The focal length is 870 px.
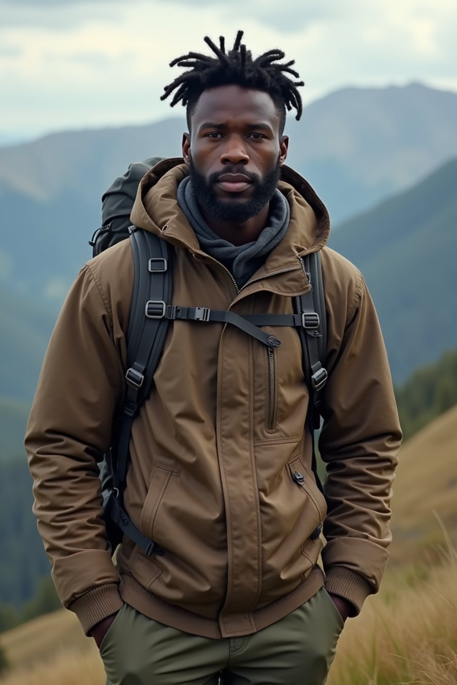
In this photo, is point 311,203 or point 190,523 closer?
point 190,523

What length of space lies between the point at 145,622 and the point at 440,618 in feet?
7.09

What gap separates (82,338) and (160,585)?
0.87 m

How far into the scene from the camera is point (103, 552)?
298cm

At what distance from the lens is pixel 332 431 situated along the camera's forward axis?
334 cm

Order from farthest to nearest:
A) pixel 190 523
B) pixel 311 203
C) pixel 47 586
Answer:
1. pixel 47 586
2. pixel 311 203
3. pixel 190 523

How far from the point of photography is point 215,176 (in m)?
3.10

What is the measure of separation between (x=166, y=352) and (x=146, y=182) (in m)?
0.74

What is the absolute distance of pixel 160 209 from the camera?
10.1 feet

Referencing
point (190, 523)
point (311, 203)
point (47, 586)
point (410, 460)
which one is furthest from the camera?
point (47, 586)

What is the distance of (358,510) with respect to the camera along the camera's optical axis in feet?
10.7

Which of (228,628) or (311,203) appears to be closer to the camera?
(228,628)

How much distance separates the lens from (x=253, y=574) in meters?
2.86

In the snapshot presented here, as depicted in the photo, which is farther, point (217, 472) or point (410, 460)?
point (410, 460)

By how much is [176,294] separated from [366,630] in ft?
9.94

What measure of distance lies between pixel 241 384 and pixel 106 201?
122 centimetres

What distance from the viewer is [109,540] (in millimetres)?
3128

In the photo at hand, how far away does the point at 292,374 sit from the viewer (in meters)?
3.05

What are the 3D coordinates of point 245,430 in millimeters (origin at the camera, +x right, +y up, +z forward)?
(57, -297, 2931)

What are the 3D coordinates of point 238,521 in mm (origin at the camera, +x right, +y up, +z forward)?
(32, -583, 2833)

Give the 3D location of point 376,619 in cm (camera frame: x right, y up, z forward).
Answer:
(80, -149, 466)

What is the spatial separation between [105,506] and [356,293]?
120cm

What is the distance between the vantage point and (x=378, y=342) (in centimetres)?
332
